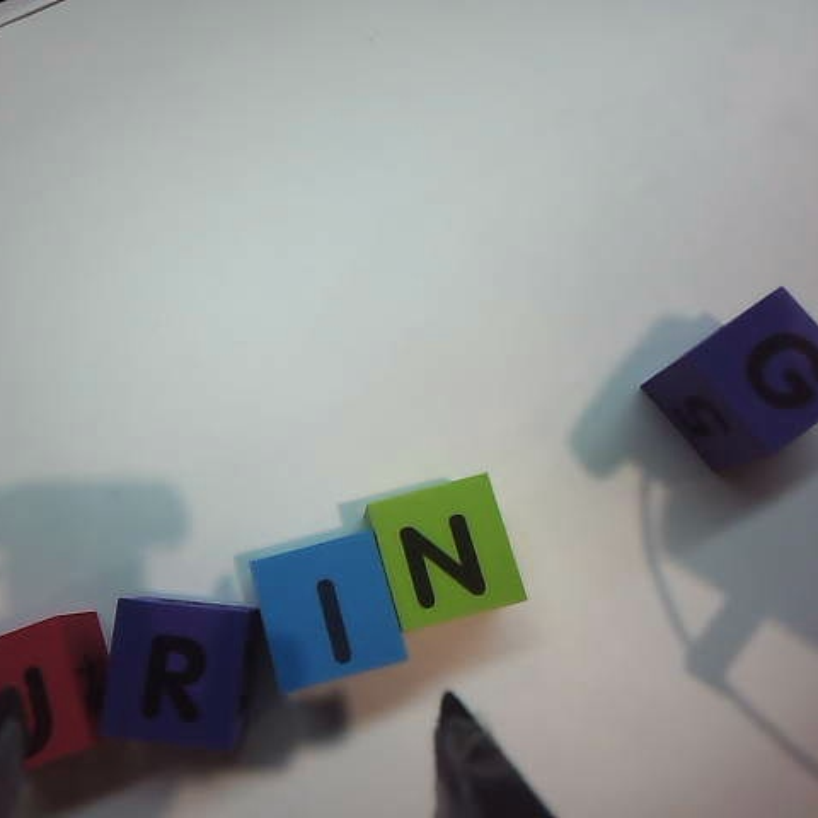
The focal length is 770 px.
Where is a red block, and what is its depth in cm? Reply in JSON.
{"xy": [51, 660], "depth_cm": 27.2}
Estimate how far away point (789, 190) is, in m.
0.372
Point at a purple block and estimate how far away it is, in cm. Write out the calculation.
Location: (752, 387)
Opposite edges: (714, 333), (792, 439)
Size in pixels = √((792 − 714)² + (439 − 333)²) = 132 px
Actual size ≈ 4.9 cm
Distance = focal length × actual size / size in pixels = 770 × 4.9 / 132 = 28.6 cm
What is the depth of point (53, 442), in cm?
36.5
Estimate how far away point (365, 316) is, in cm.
37.0
